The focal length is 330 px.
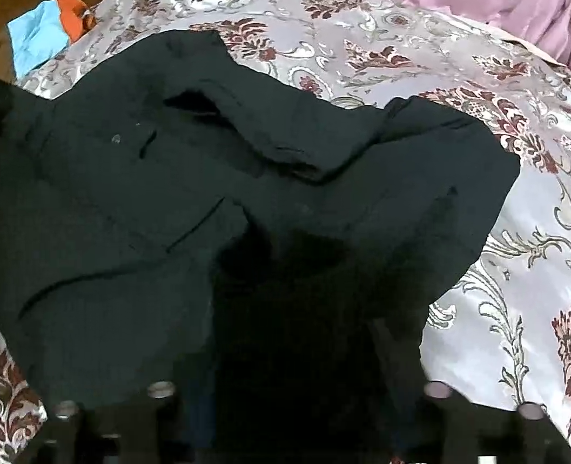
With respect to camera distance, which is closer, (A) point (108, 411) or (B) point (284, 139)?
(A) point (108, 411)

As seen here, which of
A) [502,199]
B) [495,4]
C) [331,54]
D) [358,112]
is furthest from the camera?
[495,4]

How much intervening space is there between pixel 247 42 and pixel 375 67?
219mm

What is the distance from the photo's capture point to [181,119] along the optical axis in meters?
0.314

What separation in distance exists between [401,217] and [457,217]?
0.043 meters

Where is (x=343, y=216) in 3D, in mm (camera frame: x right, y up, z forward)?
(38, 10, 212)

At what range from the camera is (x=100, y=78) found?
13.25 inches

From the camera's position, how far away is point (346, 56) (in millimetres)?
548

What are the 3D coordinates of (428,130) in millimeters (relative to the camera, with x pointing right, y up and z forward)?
(123, 88, 260)

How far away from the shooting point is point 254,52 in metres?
0.472

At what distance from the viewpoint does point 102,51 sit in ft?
2.298

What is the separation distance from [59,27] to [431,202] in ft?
3.705

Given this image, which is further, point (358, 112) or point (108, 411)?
point (358, 112)

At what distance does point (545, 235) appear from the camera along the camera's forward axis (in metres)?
0.260

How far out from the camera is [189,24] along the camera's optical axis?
52.2cm

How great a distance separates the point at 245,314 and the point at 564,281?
30.9 cm

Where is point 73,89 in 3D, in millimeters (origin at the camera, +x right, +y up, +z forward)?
(-269, 182, 330)

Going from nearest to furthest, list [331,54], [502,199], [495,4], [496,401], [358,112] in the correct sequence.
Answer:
[496,401] → [502,199] → [358,112] → [331,54] → [495,4]

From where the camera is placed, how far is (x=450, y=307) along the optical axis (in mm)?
215

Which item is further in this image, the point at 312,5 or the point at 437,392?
the point at 312,5

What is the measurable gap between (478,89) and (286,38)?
1.049 ft

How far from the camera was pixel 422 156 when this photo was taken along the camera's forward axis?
241 millimetres

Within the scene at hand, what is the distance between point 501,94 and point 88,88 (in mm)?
539
